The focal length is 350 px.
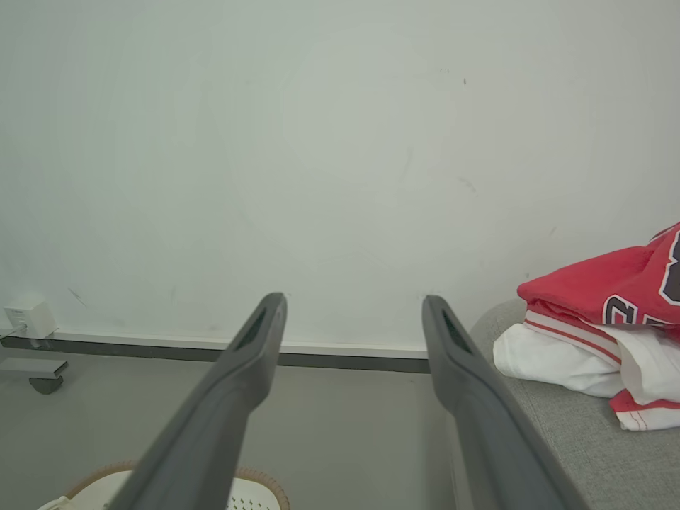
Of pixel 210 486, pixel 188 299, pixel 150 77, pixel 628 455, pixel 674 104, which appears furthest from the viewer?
pixel 188 299

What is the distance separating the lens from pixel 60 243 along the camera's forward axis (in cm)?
80.8

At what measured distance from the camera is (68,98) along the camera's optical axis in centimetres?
67.5

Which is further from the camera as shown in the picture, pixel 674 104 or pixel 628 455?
pixel 674 104

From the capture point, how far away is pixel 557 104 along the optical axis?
1.780 feet

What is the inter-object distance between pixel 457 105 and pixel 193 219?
21.42 inches

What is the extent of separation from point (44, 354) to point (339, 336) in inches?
31.70

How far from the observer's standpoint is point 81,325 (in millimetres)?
902

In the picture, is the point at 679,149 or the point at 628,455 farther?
the point at 679,149

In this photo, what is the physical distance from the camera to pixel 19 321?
863mm

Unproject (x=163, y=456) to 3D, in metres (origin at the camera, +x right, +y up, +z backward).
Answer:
(-0.031, -0.035, -0.059)

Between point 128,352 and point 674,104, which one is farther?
point 128,352

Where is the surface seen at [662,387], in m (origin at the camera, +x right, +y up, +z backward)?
(0.228, -0.093, -0.220)

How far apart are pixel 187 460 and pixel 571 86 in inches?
26.61

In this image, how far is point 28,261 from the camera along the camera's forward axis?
846mm

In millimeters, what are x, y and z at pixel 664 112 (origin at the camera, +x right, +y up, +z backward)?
(506, 225, -516)

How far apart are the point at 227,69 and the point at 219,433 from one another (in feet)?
2.178

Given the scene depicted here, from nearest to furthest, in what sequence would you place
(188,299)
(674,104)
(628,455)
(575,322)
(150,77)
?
(628,455), (575,322), (674,104), (150,77), (188,299)

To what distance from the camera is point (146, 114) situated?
2.174 ft

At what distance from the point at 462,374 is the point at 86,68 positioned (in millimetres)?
830

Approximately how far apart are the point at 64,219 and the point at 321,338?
62.1 centimetres

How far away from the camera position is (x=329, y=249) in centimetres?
70.8

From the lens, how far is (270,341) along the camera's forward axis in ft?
0.303
